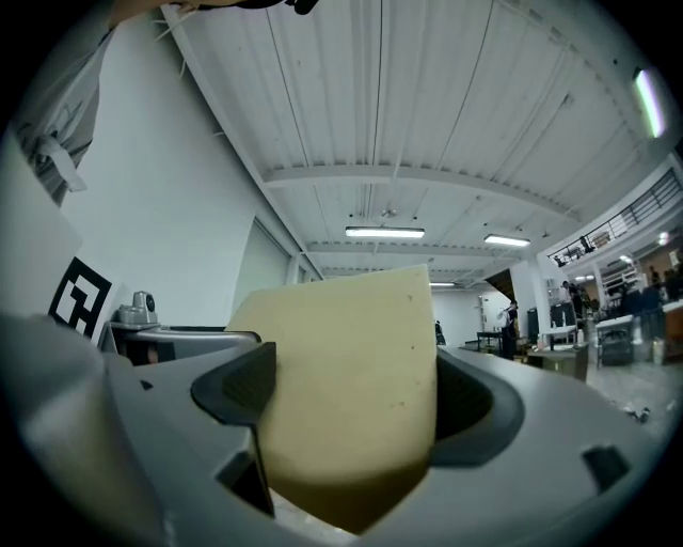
- Compare point column 394, row 221 with point column 406, row 252: which one is closer to the camera?
- Point column 394, row 221
- please estimate depth for point column 449, row 230
- 2.56 metres
- Point column 202, row 294 — depth?
- 1.02 metres
- need distance point column 449, row 230 to point column 244, row 271
- 3.28 metres
- Depth to point column 308, row 274, please.
- 4.13 metres
- What is the distance between the camera and point column 244, row 271?
- 1.80 metres
- Range to point column 374, row 216?
- 2.38 metres
